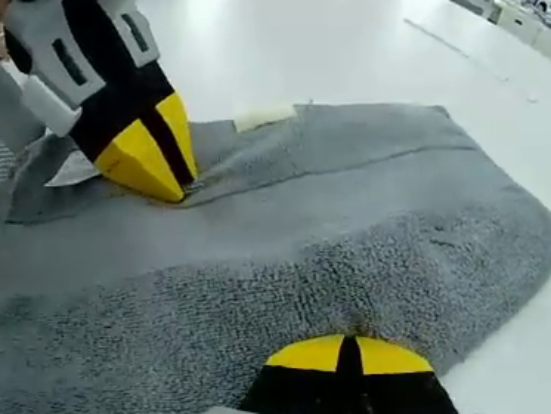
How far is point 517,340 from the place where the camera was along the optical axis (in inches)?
4.56

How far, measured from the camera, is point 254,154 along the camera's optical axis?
6.81 inches

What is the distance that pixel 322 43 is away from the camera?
1.062ft

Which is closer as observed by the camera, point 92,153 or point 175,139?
point 92,153

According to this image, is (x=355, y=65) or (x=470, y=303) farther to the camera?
(x=355, y=65)

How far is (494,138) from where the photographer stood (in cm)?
23.7

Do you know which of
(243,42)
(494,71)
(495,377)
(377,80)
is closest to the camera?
(495,377)

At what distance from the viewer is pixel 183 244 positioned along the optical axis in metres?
0.135

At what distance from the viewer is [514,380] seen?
0.335 feet

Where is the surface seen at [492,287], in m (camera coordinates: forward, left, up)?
(0.116, -0.098, -0.040)

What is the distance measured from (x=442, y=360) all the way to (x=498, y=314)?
40 millimetres

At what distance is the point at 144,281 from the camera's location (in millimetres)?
122

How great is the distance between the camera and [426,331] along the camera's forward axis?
0.106m

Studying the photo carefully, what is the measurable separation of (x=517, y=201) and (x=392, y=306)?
0.108 meters

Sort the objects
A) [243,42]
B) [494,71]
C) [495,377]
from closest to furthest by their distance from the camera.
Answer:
[495,377] → [243,42] → [494,71]

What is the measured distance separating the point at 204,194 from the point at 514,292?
16.5cm

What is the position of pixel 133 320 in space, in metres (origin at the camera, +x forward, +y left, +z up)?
(0.110, 0.058, -0.044)

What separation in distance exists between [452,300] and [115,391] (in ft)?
0.461

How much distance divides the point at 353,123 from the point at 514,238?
0.126 m

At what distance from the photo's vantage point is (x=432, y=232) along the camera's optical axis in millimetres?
133

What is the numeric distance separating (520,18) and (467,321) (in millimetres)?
2661

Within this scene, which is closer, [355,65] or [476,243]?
[476,243]

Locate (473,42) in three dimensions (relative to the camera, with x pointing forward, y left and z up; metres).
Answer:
(0.469, -0.383, 0.336)
